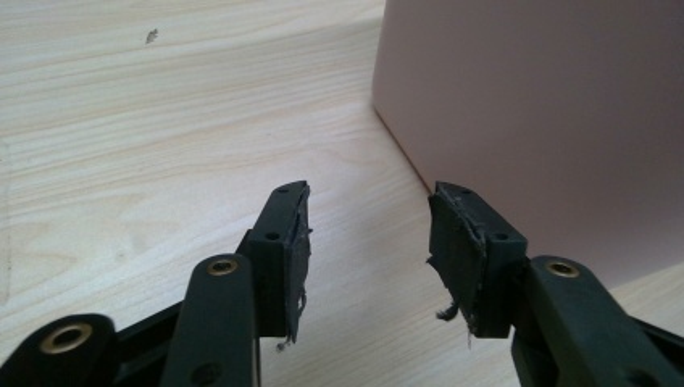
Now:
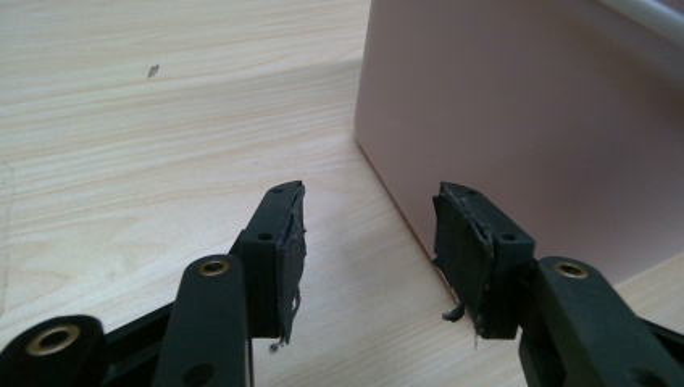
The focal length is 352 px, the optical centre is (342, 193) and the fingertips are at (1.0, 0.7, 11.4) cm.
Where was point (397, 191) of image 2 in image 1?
[420, 161]
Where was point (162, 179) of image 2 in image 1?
[168, 153]
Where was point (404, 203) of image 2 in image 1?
[427, 175]
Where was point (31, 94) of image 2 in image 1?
[21, 63]
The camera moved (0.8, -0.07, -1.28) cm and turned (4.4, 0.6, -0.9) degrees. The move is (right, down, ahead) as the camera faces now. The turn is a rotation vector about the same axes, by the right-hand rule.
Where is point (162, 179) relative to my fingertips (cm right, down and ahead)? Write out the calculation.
In image 1: (168, 153)
Lens distortion: small
Corrected for the turn = (168, 153) rotated by (-4.4, -0.6, 0.9) degrees = (165, 177)
Parallax in x = 165 - 162 = 3 px, too small to triangulate
Depth by eye ~ 18.8 cm
Right of the camera = (x - centre x) * depth / focal length = (162 - 342) * 18.8 / 352 = -9.6 cm
Down from the camera = (y - centre y) * depth / focal length = (179 - 193) * 18.8 / 352 = -0.7 cm
From the fingertips = (right, down, depth) - fingertips = (-9.6, -0.7, 18.8) - (1.0, 0.7, 11.4) = (-10.6, -1.4, 7.4) cm
Would closing now pinch that exact spot? no
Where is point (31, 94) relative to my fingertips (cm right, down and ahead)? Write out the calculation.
In image 1: (21, 63)
Lens distortion: small
Corrected for the turn = (21, 63) rotated by (-4.4, -0.6, 0.9) degrees = (24, 87)
Parallax in x = 24 - 31 = -7 px, too small to triangulate
Depth by eye ~ 21.6 cm
Right of the camera ~ -19.3 cm
Down from the camera ~ -6.2 cm
From the fingertips = (right, down, depth) - fingertips = (-19.3, -6.2, 21.6) - (1.0, 0.7, 11.4) = (-20.3, -6.9, 10.2) cm
Would closing now pinch that exact spot? no
